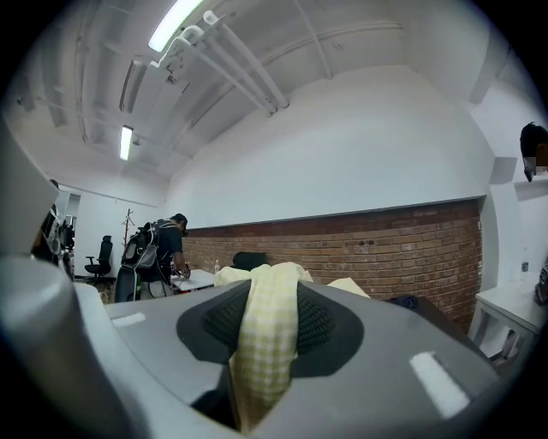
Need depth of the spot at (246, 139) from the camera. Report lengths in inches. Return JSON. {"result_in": 63.2}
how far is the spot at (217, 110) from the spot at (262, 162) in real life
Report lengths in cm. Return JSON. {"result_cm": 131.8}
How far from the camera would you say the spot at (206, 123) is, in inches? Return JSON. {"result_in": 71.2}
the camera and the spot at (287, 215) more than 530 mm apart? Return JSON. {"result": true}
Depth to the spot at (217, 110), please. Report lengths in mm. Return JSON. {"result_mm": 1577}
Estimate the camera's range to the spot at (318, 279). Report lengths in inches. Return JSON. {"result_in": 39.7}
